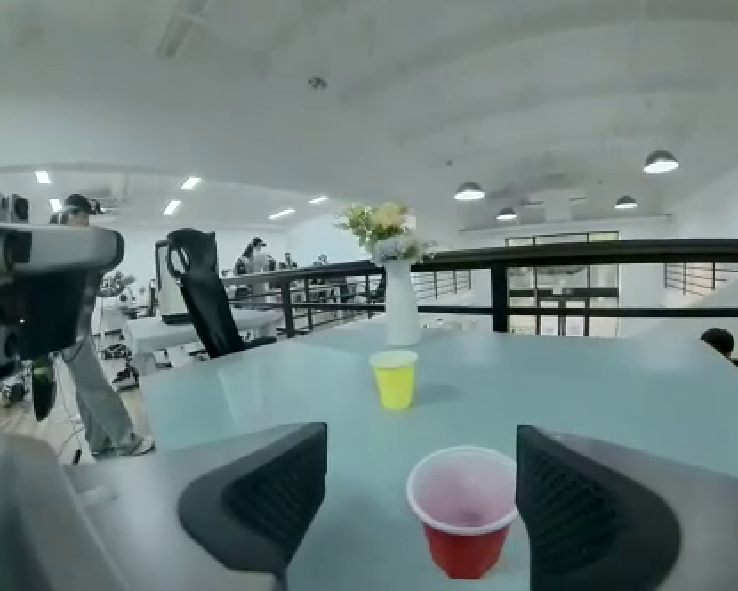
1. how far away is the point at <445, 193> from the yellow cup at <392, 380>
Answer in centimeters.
649.4 cm.
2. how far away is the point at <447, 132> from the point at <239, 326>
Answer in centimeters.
450.6 cm.
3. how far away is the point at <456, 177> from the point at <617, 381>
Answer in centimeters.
593.2 cm.
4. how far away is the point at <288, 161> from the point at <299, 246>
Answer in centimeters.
282.0 cm.
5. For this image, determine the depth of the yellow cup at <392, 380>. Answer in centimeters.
38.4 cm.
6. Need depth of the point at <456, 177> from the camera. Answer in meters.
5.386 m.
